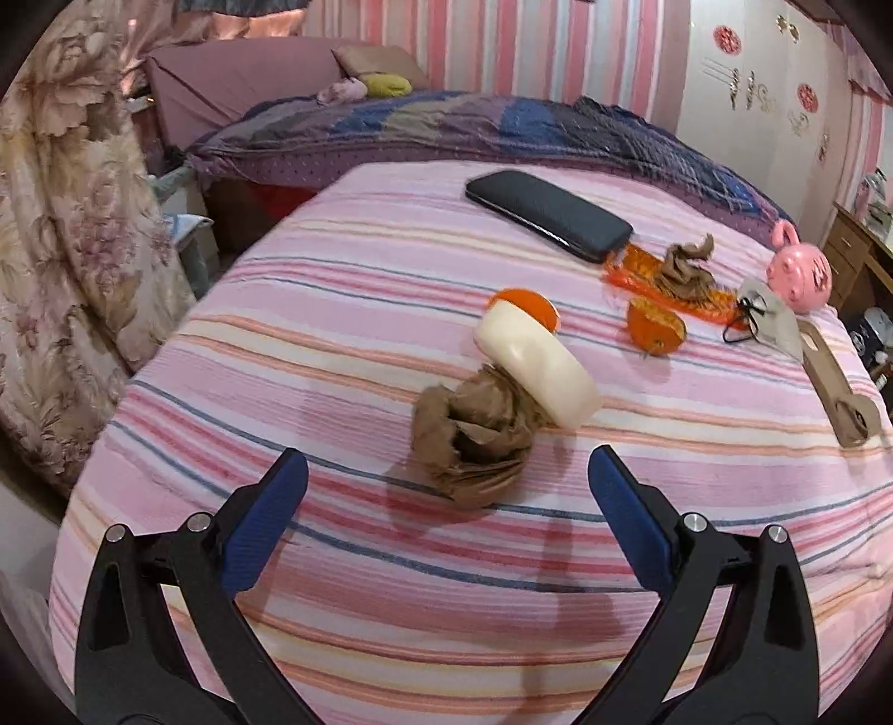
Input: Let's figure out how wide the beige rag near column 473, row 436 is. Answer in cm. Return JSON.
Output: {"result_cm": 4.5}
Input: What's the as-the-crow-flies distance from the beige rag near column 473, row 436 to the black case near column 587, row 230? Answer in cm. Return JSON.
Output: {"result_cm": 22.7}
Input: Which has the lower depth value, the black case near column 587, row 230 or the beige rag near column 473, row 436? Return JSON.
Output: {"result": "beige rag"}
